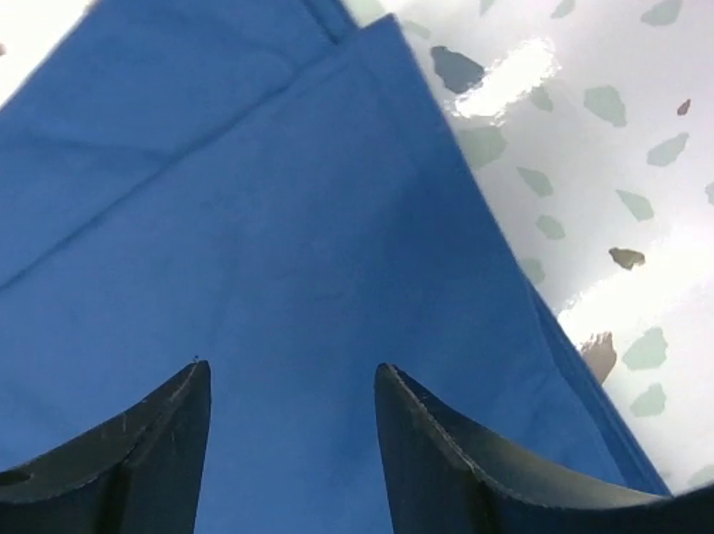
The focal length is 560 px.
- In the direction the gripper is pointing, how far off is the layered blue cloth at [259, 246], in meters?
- about 0.086 meters
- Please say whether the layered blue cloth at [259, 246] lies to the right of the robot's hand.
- no
